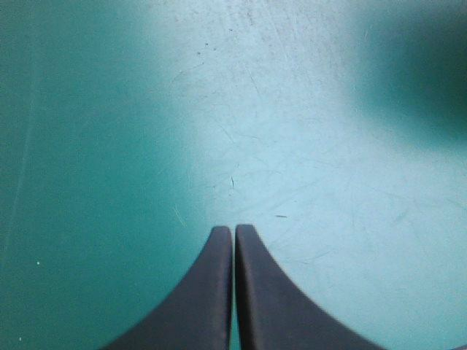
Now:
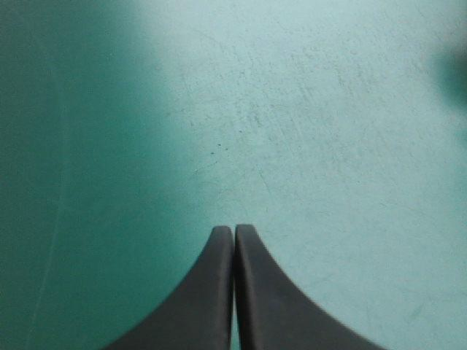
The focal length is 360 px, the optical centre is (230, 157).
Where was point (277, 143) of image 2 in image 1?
[271, 43]
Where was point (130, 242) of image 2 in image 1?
[110, 145]
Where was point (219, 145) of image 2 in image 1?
[206, 44]
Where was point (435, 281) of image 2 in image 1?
[423, 188]
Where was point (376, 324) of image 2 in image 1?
[360, 226]
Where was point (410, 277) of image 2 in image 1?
[399, 183]
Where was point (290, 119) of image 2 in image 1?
[286, 17]
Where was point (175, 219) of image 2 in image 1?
[158, 123]
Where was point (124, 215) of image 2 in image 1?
[103, 117]
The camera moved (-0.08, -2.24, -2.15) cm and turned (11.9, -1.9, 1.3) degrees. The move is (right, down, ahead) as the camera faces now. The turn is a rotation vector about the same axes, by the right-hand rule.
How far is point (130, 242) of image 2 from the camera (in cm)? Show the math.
Same point in image 1: (110, 145)
Lens distortion: small
Without the rotation = (110, 145) rotated by (-11.9, 1.9, -1.3) degrees = (122, 223)
Disparity in y = 223 - 242 = -19 px
Pixels from centre = 223 - 157 = 66 px
Depth = (focal length * move down - pixels from centre * move ahead) / disparity = (360 * (-2.24) - 66 * (-2.15)) / (-19) = (-806.4 - (-141.9)) / (-19) = -664.5 / (-19) = 35.0 cm
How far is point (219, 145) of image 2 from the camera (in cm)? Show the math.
Same point in image 1: (206, 44)
Lens distortion: small
Without the rotation = (206, 44) rotated by (-11.9, 1.9, -1.3) degrees = (217, 123)
Disparity in y = 123 - 145 = -22 px
Pixels from centre = 123 - 157 = -34 px
Depth = (focal length * move down - pixels from centre * move ahead) / disparity = (360 * (-2.24) - (-34) * (-2.15)) / (-22) = (-806.4 - 73.1) / (-22) = -879.5 / (-22) = 40.0 cm
